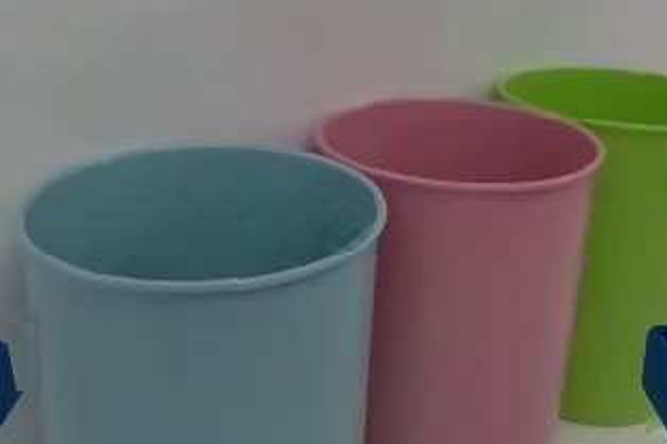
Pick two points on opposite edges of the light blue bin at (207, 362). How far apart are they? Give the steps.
Actual size ≈ 13.9 cm
Edge pixels: (47, 430), (362, 430)
Size in pixels = 362 - 47 = 315 px
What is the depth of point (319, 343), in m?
0.340
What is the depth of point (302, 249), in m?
0.445
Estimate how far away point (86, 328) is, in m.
0.319
